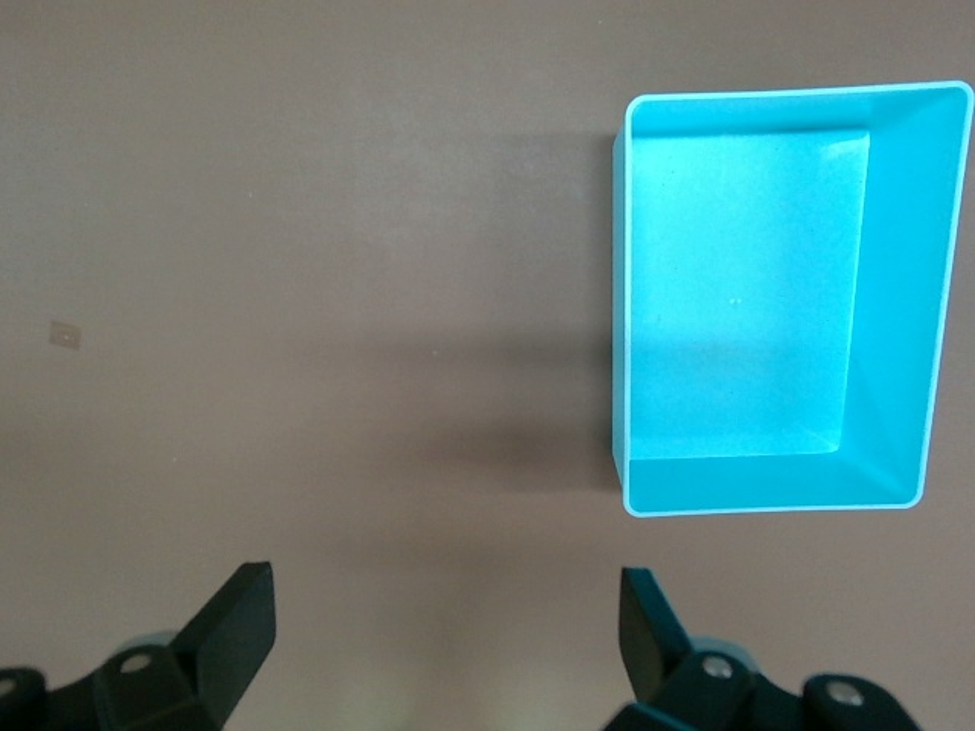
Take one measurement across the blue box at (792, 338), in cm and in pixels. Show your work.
True size ≈ 32.3 cm
Edge pixels: (792, 90), (792, 509)
Size in pixels = 509 - 90 = 419 px
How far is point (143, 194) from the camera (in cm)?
53.3
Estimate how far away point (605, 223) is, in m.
0.53
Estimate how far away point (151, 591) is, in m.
0.62
